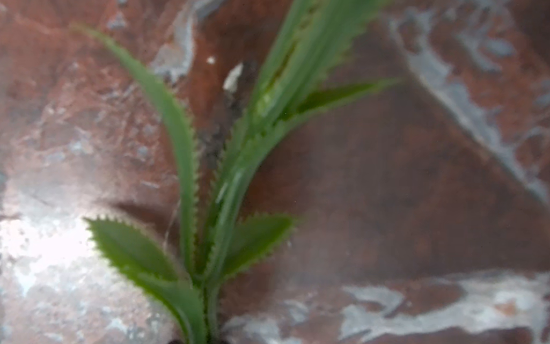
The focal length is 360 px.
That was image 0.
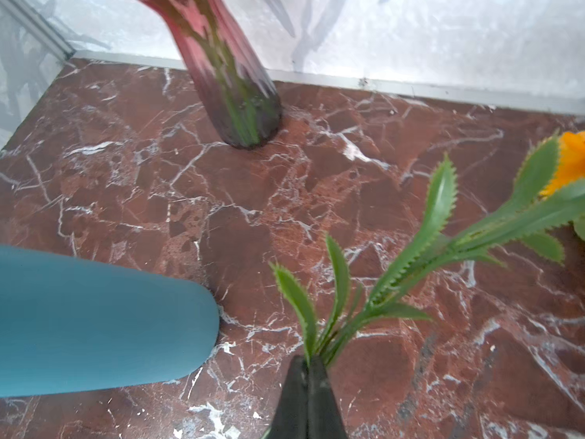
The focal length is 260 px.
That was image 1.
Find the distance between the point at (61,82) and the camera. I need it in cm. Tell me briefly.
About 58.8 centimetres.
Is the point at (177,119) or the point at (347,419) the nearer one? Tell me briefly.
The point at (347,419).
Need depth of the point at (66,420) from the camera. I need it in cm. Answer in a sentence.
That's 32.8 centimetres.
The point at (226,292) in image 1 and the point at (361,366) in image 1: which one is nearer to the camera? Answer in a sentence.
The point at (361,366) in image 1 sits closer.
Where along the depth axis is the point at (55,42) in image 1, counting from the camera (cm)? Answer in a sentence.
I'd estimate 62.6 centimetres.
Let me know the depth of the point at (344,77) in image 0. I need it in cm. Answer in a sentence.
It's roughly 7.6 centimetres from the lens.
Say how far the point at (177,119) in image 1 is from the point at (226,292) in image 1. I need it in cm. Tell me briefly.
About 30.3 centimetres apart.
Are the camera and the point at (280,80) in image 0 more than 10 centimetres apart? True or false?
False.
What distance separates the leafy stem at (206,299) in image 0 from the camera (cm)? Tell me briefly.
Somewhere near 9.1 centimetres.
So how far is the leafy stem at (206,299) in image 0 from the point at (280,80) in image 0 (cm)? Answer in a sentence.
The distance is about 5.3 centimetres.
